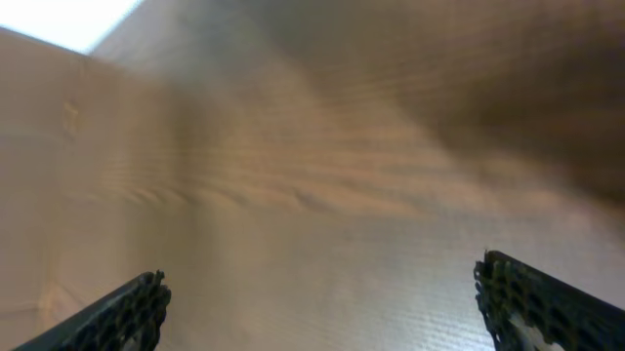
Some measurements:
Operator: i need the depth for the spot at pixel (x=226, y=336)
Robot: The spot at pixel (x=226, y=336) sits about 28.9 centimeters away.
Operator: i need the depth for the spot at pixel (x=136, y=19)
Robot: The spot at pixel (x=136, y=19) sits about 54.1 centimeters away.
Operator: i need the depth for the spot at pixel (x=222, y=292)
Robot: The spot at pixel (x=222, y=292) sits about 30.0 centimeters away.
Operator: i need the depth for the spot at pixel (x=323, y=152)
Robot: The spot at pixel (x=323, y=152) sits about 23.6 centimeters away.
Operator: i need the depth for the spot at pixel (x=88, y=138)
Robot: The spot at pixel (x=88, y=138) sits about 65.0 centimeters away.
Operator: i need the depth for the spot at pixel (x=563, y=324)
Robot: The spot at pixel (x=563, y=324) sits about 6.3 centimeters away.
